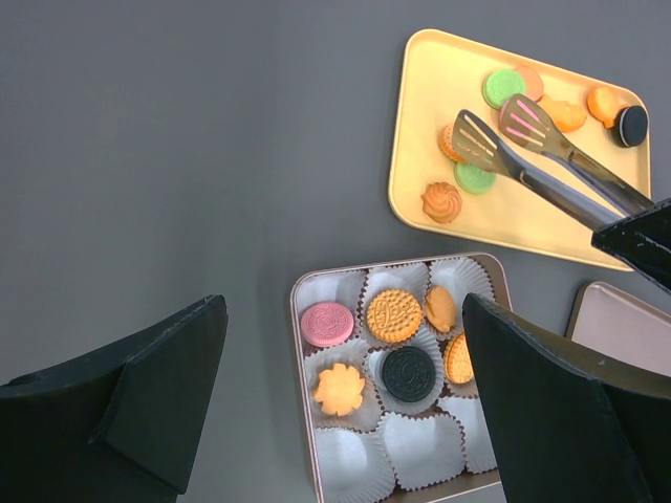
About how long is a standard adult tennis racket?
A standard adult tennis racket is about 27 inches, or 69 centimeters, long.
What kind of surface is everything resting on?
A plain dark gray surface
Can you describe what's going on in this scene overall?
A pair of slotted tongs reaches over a yellow tray scattered with cookies in several colors and shapes. Below it, a container lined with pale fluted paper cups is partly filled with similar cookies. Dark gripper parts show at the lower corners, and part of another tray is visible at the right.
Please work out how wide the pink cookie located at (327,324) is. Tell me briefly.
4.4 centimetres
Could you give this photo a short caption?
Sorting colorful cookies with tongs
